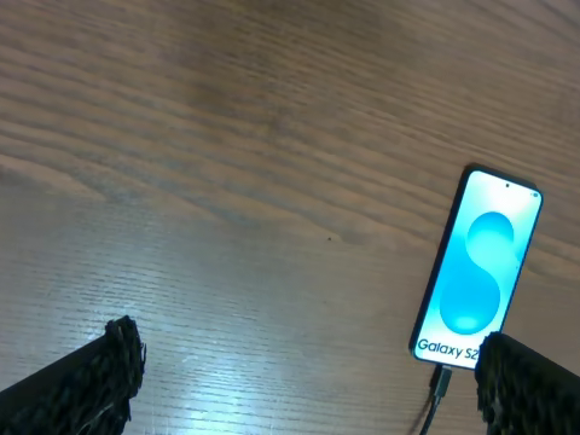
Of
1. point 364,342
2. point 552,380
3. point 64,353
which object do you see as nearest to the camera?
point 552,380

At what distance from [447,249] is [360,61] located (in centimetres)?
15.6

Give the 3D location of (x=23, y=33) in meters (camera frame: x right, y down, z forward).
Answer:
(-0.154, -0.107, 0.233)

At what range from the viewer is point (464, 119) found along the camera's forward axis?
29.7 cm

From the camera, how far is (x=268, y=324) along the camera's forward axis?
0.28 meters

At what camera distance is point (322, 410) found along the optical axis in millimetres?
302

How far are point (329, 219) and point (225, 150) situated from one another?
0.286 ft

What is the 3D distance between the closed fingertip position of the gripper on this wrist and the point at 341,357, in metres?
0.22

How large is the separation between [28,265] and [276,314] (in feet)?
0.53

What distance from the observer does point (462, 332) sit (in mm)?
310

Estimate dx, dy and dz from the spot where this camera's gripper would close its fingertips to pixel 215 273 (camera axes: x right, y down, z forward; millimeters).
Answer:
(-54, 5, 178)

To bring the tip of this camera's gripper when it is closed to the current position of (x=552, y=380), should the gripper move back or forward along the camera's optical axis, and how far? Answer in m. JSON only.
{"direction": "back", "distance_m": 0.027}

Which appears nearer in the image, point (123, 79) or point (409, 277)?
point (123, 79)

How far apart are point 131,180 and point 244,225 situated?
7.8 cm

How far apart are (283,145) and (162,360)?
0.17 metres

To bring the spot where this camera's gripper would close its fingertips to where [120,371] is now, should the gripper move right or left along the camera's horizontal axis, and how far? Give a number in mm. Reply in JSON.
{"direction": "left", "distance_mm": 43}

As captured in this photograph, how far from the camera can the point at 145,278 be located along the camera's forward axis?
0.865ft

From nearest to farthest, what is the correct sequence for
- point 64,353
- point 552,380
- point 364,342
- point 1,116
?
1. point 552,380
2. point 1,116
3. point 64,353
4. point 364,342

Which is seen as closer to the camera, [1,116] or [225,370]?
[1,116]

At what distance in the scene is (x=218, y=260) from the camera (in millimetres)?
272

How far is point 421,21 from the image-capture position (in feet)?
0.92

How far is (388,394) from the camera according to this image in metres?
0.31

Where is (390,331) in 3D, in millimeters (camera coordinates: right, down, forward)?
(80, 90, 306)

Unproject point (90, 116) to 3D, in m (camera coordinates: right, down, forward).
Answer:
(-0.122, -0.062, 0.245)

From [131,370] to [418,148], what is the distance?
0.25m

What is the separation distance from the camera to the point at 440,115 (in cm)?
29.3

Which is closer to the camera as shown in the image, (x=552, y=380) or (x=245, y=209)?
(x=552, y=380)
